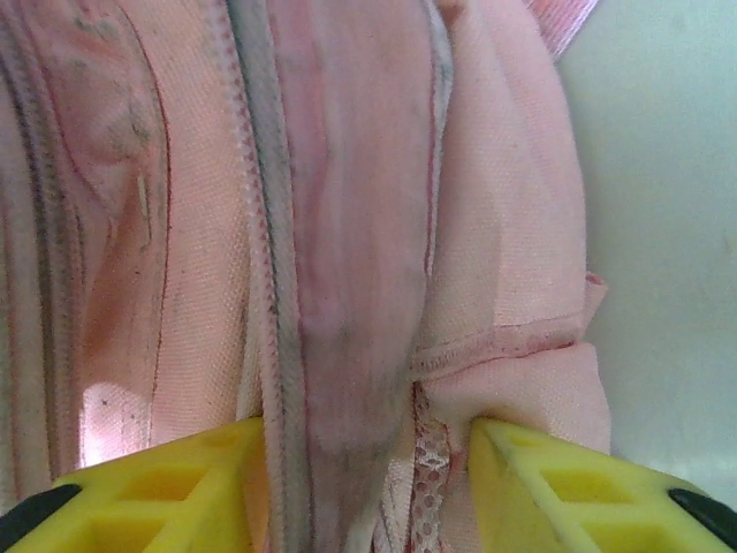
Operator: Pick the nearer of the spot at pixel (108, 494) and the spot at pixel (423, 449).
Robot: Going with the spot at pixel (108, 494).
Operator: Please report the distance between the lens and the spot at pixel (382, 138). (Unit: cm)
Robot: The camera is 8.1 centimeters from the spot at pixel (382, 138).
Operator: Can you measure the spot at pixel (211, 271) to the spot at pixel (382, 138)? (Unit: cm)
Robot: Around 4.0 centimeters, point to point.
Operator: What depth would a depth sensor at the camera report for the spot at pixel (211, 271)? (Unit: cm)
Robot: It's about 8.4 centimeters away.
